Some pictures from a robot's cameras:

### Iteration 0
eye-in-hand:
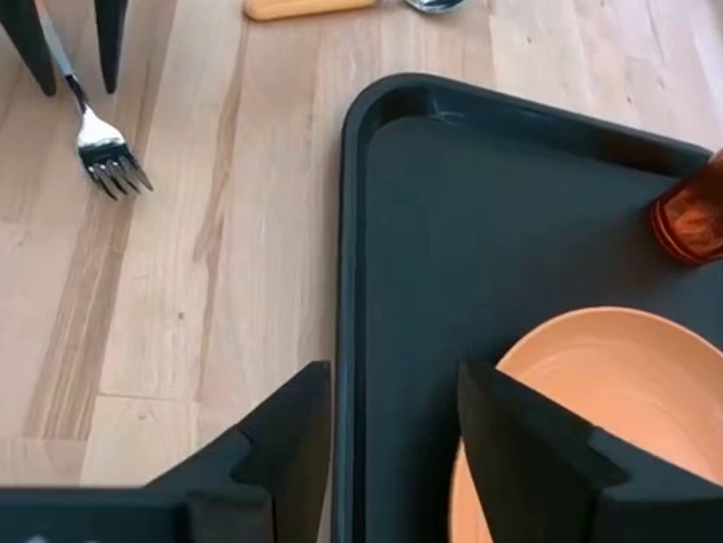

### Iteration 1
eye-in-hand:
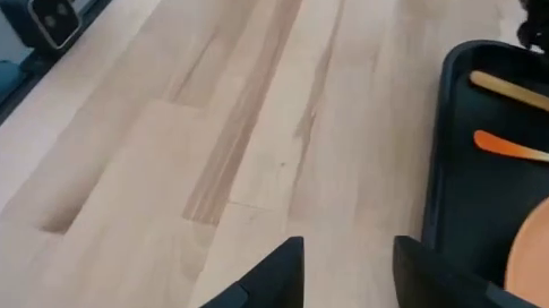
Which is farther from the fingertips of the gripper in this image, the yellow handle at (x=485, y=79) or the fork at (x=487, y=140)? the yellow handle
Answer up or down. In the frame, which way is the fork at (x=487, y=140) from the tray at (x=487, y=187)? up
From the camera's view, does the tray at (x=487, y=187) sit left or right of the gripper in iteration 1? right
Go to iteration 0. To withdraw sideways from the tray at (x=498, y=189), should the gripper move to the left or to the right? left
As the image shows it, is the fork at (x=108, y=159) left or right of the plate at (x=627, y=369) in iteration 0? left
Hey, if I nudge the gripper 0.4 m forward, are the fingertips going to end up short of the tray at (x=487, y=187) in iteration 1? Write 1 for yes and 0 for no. 0
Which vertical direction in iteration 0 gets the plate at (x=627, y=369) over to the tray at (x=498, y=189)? up
